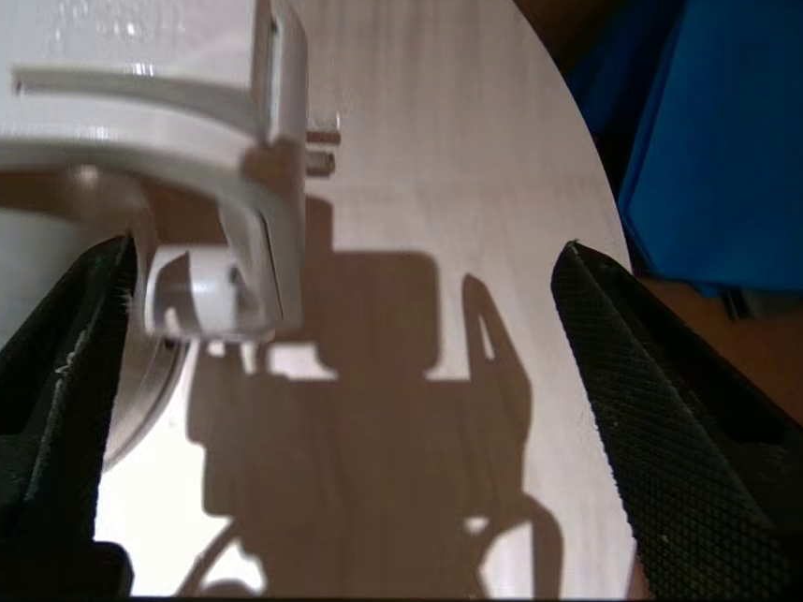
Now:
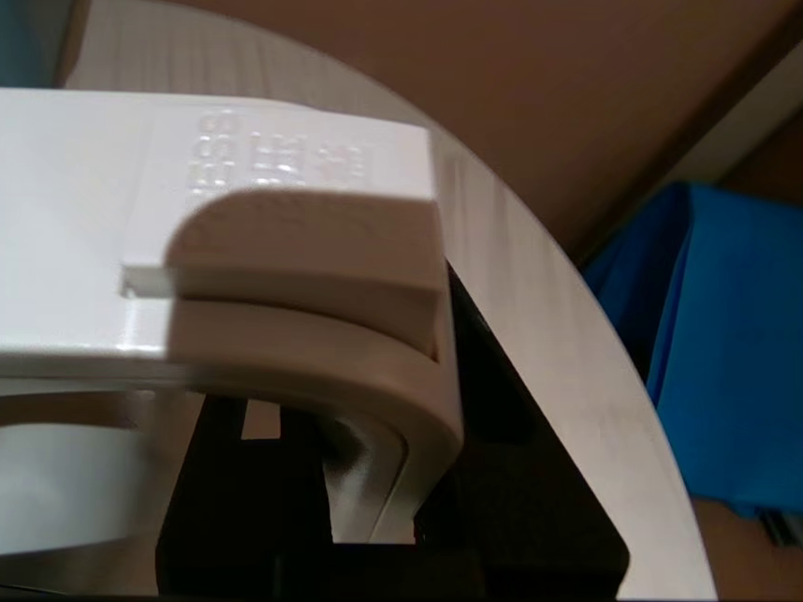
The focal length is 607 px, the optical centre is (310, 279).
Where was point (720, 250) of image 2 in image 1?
[713, 29]
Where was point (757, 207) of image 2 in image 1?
out of view
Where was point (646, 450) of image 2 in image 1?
[595, 214]
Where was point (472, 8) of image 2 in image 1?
out of view
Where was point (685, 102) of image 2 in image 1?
out of view
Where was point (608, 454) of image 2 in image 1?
[560, 218]
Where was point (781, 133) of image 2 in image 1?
out of view
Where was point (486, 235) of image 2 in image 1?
[456, 12]
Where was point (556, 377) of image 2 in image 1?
[517, 151]
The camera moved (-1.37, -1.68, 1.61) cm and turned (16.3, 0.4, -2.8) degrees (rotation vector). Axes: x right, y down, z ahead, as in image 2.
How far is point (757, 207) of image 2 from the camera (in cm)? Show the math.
Same point in image 1: out of view, so can't triangulate
Depth ≈ 48.1 cm
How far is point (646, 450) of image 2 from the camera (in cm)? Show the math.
Same point in image 1: (595, 214)
Lens distortion: small
With the camera's turn undone = (595, 214) rotated by (-16.3, -0.4, 2.8) degrees = (592, 402)
Parallax in x = 592 - 646 = -54 px
Pixels from centre = 592 - 310 = 282 px
Depth = (focal length * move right - pixels from centre * move ahead) / parallax = (607 * (-1.37) - 282 * 1.61) / (-54) = (-831.59 - 454.02) / (-54) = -1285.61 / (-54) = 23.8 cm
